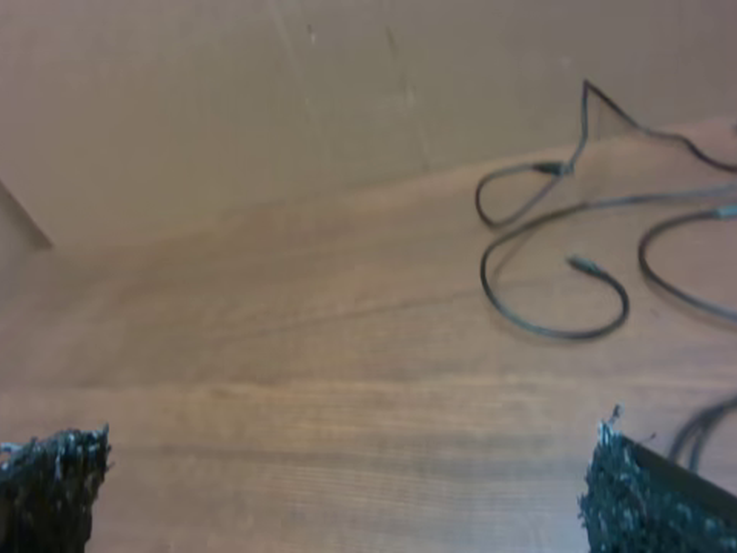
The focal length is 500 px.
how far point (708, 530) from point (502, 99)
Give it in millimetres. 635 mm.
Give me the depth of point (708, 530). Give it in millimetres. 67 mm.
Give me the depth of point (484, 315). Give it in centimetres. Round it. 47 cm.
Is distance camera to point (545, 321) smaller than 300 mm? No.
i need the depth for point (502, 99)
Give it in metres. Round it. 0.63 m.
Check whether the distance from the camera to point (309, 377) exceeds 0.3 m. Yes.
